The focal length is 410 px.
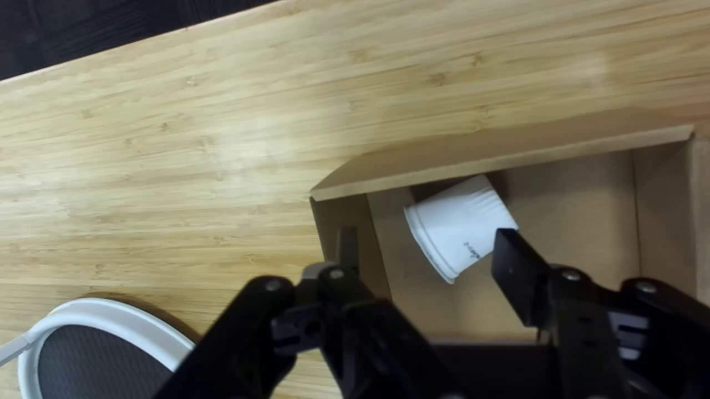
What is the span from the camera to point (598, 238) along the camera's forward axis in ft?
0.736

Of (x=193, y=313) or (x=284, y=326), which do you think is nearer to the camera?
(x=284, y=326)

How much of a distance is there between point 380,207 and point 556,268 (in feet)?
0.466

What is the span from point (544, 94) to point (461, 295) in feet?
0.430

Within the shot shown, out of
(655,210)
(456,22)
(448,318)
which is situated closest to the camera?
(655,210)

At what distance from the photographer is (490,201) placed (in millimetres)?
204

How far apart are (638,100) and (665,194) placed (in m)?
0.056

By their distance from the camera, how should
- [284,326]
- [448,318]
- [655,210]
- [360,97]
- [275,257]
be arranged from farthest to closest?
[275,257]
[448,318]
[360,97]
[655,210]
[284,326]

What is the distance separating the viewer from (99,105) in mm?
314

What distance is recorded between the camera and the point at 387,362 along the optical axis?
82 mm

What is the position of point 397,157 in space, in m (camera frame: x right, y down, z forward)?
(0.023, -0.023, 0.216)

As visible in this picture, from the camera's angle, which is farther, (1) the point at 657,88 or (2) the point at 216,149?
(2) the point at 216,149

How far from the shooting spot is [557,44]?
20.1 cm

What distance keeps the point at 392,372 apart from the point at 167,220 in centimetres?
29.5

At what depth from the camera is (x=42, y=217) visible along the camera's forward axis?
0.376m

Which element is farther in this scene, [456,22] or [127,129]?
[127,129]

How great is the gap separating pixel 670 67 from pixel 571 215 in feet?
0.273

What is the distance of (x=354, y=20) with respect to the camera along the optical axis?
230 millimetres

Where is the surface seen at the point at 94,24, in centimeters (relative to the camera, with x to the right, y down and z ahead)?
(-79.6, -54.3, 124.8)

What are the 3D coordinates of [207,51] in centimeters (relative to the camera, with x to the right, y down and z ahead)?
(-9.7, -9.8, 26.7)

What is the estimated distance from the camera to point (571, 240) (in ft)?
0.754

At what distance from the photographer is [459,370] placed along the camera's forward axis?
0.085m

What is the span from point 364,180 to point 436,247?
0.186ft
